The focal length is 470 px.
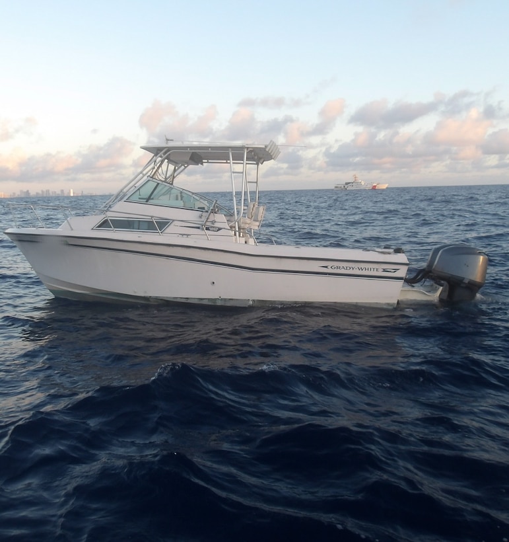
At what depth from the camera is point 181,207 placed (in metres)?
8.86

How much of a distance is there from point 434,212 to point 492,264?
745 inches

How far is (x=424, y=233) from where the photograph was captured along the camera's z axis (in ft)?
60.4

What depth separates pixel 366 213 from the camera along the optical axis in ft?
102

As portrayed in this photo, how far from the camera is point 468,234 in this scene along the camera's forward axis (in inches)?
698

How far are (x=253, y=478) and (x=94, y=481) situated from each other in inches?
49.5

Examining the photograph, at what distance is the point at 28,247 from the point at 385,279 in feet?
21.8

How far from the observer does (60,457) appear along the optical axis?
4.09m

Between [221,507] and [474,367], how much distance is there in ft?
13.5

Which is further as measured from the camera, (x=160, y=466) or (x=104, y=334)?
(x=104, y=334)

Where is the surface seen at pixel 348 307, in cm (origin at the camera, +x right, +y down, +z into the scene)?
(176, 69, 873)

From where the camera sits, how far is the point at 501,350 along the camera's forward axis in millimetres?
6598

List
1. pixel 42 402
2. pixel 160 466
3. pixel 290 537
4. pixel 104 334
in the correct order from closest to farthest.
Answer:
pixel 290 537 < pixel 160 466 < pixel 42 402 < pixel 104 334

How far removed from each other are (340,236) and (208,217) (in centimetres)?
969

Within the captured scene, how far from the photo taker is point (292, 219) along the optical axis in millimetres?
27031

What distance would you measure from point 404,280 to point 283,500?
20.5 feet

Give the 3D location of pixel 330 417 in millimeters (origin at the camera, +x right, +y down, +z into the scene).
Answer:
(772, 1488, 4742)

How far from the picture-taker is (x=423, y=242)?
52.7ft

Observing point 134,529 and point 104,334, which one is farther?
point 104,334

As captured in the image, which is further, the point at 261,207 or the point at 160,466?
the point at 261,207

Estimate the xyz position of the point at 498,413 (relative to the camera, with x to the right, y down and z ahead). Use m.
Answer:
(2.56, 1.49, 4.88)

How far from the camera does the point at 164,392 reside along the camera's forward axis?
5289 mm

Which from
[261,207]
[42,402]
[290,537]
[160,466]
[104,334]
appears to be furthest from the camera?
[261,207]
